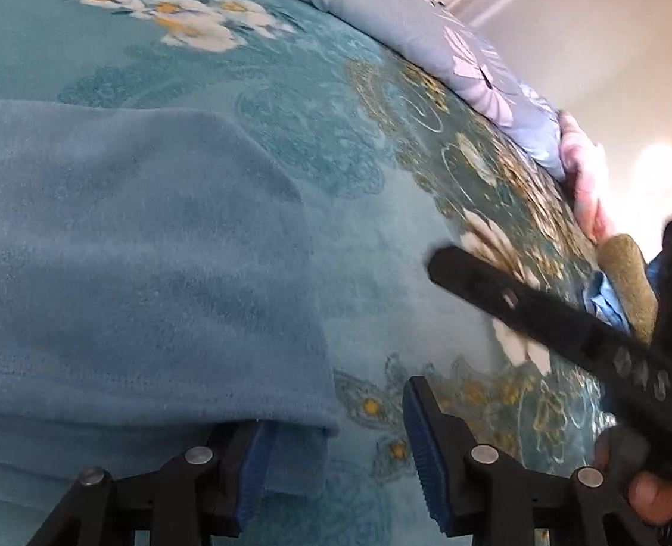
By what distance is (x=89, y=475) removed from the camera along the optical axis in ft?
0.20

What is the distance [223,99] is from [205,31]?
0.10 metres

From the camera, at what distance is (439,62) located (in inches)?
18.95

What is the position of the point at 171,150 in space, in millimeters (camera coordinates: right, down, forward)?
(-59, -44, 116)

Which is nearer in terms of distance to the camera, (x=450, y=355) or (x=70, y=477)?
(x=70, y=477)

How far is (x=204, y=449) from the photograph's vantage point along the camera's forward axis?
2.94 inches

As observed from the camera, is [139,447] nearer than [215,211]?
Yes

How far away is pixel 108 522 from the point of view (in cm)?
5.0

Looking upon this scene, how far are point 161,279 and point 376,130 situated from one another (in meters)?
0.26

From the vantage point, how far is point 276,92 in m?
0.25

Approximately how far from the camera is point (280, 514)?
0.389ft

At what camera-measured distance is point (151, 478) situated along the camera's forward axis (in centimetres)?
6.7

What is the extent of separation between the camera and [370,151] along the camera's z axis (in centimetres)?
27.9

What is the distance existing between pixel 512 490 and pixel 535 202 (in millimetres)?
595

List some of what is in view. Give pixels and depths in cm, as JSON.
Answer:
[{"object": "teal flowered bedspread", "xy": [400, 253], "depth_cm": 23.7}, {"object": "light blue folded garment", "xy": [102, 253], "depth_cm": 8.6}]

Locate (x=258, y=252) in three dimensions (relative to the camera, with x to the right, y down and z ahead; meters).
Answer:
(-0.025, -0.007, 0.119)

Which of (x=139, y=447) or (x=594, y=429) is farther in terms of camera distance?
(x=594, y=429)

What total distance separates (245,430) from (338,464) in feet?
0.24
